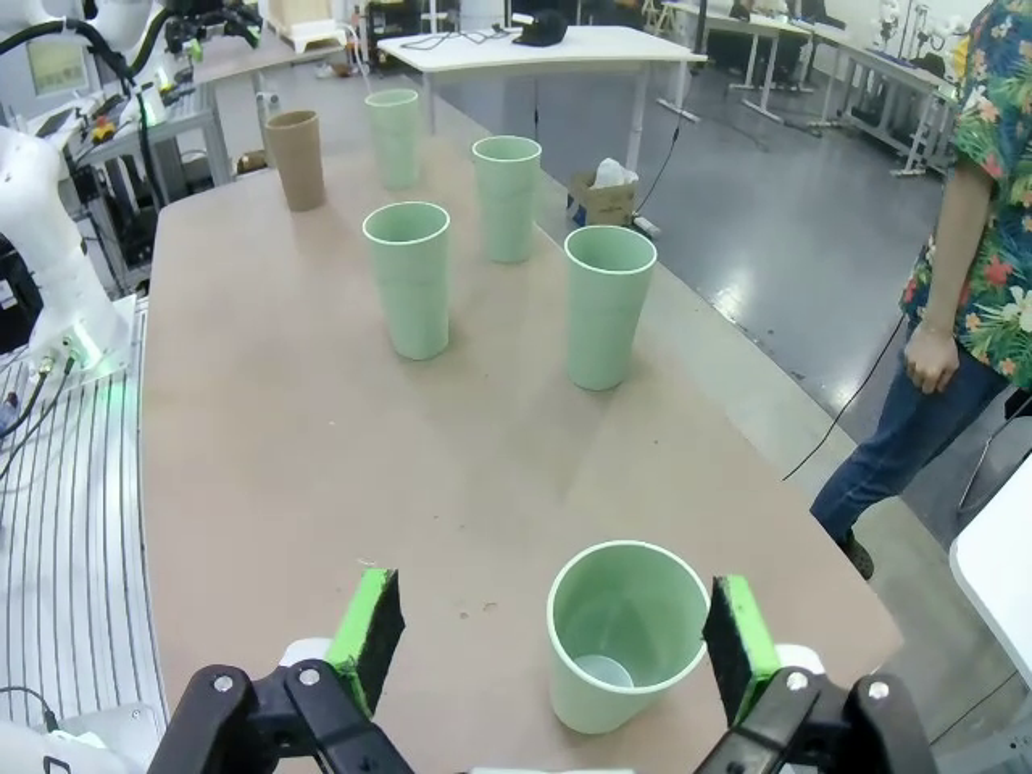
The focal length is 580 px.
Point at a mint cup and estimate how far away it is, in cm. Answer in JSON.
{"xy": [403, 253], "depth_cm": 53.7}
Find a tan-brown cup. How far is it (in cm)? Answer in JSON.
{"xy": [292, 129], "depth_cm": 79.2}
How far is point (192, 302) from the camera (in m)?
0.739
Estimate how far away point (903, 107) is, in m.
3.723
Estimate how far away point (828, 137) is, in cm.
395.8
